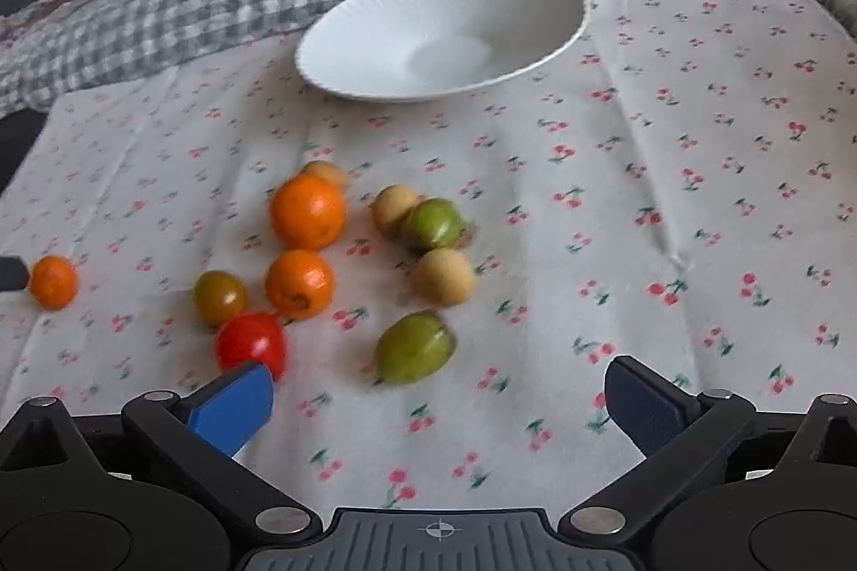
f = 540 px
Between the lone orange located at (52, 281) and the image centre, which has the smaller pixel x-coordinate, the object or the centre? the object
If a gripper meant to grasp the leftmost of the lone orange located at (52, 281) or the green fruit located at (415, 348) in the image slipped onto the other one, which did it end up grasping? the green fruit
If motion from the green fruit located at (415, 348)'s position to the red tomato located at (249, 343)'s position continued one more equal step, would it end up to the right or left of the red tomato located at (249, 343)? left
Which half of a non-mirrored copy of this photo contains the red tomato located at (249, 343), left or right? left
